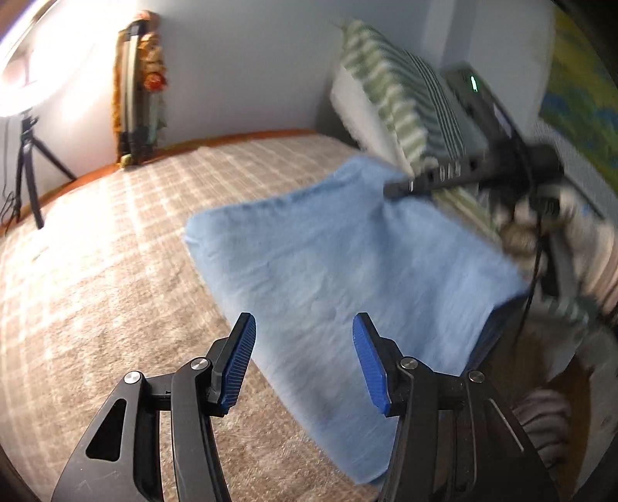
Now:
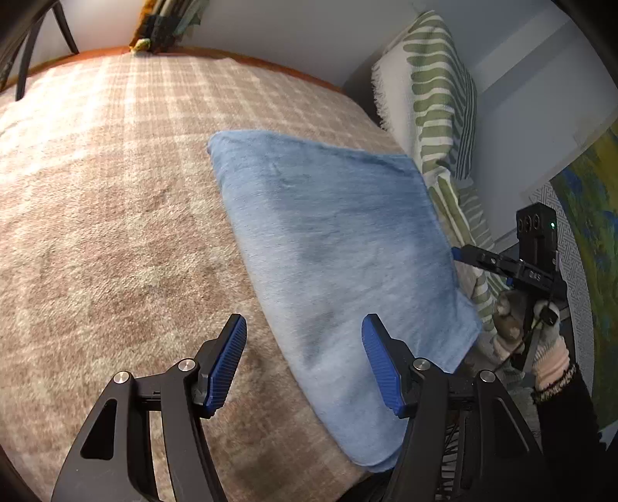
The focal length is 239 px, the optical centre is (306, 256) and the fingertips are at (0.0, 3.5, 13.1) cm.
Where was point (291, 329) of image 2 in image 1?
[283, 359]
